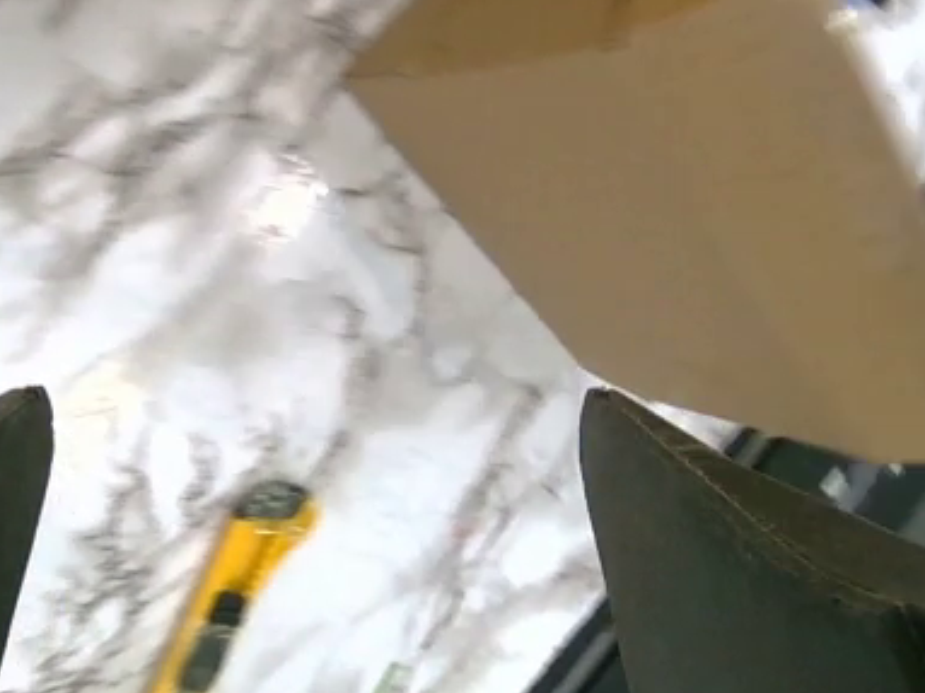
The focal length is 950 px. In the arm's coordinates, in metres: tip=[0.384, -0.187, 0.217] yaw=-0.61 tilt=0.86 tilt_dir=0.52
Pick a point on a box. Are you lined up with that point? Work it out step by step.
Box: pixel (675, 160)
Where the gripper would land if it went straight down: (81, 286)
Error right in the image ≈ 0.136 m
Error up in the image ≈ 0.040 m
Image right, in the arm's axes = (cos(yaw), sin(yaw)) = (cos(-0.61), sin(-0.61)) = (0.820, -0.573)
Image up, in the arm's axes = (-sin(yaw), cos(yaw)) = (0.573, 0.820)
Move = error right * image right + error up * image up = 0.136 * (0.820, -0.573) + 0.040 * (0.573, 0.820) = (0.134, -0.045) m
New position = tip + move = (0.384, -0.187) + (0.134, -0.045) = (0.518, -0.232) m
Length of the move = sqrt(0.134^2 + (-0.045)^2) = 0.141 m
Lined up (within 0.02 m)? 0.141 >= 0.02, so no
